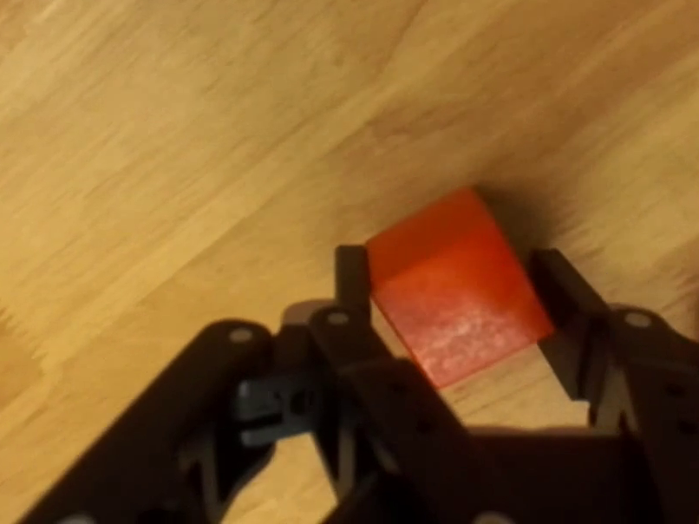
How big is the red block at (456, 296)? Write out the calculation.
Physical size: about 4.1 cm
Endpoints: (411, 216), (493, 362)
Size in the image = sqrt((493 - 411)^2 + (362 - 216)^2) = 167 px
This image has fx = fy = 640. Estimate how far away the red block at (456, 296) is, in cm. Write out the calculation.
Depth = focal length * physical size / size in the image = 640 * 4.1 / 167 = 15.7 cm
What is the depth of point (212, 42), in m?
0.171
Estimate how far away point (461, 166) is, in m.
0.169
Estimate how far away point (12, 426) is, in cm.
21.7
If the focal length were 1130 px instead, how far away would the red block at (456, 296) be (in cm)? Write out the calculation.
Depth = focal length * physical size / size in the image = 1130 * 4.1 / 167 = 27.7 cm
